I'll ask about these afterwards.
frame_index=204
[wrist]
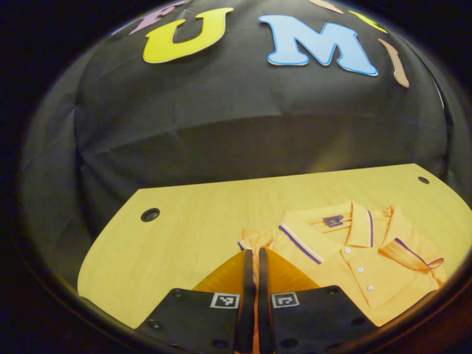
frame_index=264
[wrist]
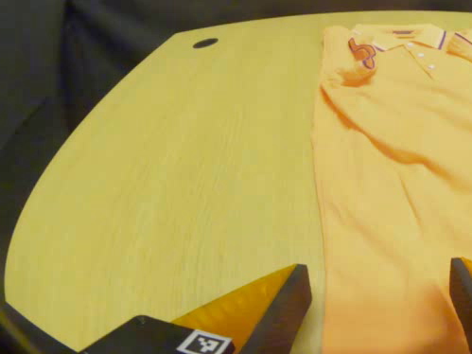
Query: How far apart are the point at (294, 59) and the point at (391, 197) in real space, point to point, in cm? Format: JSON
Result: {"answer_cm": 34.7}
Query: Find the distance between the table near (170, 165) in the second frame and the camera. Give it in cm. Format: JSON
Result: {"answer_cm": 34.7}
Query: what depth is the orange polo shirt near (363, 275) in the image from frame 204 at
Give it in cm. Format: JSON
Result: {"answer_cm": 11.4}
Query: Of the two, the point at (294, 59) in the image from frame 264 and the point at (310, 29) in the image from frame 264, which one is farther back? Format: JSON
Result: {"answer": "point at (310, 29) in the image from frame 264"}
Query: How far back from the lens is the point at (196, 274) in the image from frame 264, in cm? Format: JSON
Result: {"answer_cm": 23.7}
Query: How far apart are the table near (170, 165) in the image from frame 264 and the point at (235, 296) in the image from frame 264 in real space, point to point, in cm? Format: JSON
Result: {"answer_cm": 24.1}
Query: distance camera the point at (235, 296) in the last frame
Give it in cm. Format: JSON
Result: {"answer_cm": 12.8}
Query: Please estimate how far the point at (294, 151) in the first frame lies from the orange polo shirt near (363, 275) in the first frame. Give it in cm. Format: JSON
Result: {"answer_cm": 36.7}
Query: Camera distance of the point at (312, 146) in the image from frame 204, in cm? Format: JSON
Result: {"answer_cm": 38.8}
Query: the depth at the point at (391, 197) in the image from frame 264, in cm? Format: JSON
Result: {"answer_cm": 22.0}
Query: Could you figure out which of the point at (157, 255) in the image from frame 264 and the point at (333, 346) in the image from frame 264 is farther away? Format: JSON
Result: {"answer": "point at (157, 255) in the image from frame 264"}
